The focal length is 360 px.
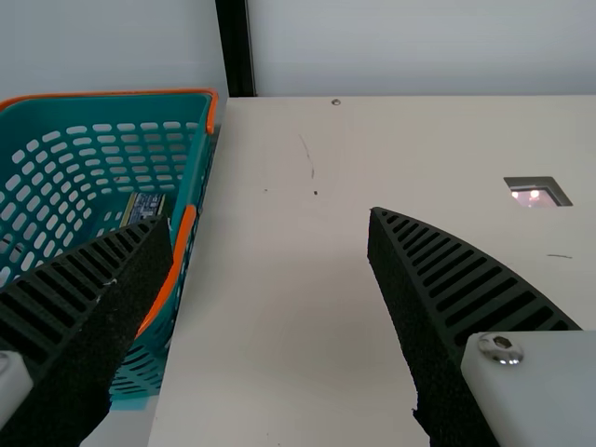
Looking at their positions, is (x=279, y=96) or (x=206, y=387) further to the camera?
(x=279, y=96)

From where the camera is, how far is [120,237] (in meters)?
0.111

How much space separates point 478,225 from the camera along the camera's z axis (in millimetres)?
390

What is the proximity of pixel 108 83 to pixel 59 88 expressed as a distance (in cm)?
8.4

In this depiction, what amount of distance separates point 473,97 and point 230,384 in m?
0.538

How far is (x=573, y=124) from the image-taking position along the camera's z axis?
1.693ft

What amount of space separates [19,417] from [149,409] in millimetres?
338

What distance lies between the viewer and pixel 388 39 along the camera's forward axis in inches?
21.66

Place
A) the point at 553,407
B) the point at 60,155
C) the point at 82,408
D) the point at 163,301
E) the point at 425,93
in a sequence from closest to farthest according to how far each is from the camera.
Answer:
1. the point at 553,407
2. the point at 82,408
3. the point at 163,301
4. the point at 60,155
5. the point at 425,93

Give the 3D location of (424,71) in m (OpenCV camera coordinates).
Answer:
(0.204, -0.237, 0.585)

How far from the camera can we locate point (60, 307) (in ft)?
0.273

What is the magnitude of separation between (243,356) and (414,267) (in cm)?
23.3

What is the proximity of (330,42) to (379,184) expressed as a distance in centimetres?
26.1

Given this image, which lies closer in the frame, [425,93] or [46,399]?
[46,399]

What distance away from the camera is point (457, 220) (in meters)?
0.395

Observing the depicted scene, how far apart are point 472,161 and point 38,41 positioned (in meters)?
0.645

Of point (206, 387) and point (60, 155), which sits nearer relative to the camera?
point (206, 387)

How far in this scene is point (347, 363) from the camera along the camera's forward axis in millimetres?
291

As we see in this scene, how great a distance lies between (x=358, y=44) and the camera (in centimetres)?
55.4

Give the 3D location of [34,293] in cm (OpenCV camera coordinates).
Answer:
(-6.3, 1.8, 8.6)

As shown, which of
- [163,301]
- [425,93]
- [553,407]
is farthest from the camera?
[425,93]

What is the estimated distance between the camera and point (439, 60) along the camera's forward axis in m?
0.574

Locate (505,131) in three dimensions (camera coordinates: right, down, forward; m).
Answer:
(0.289, -0.120, 0.504)
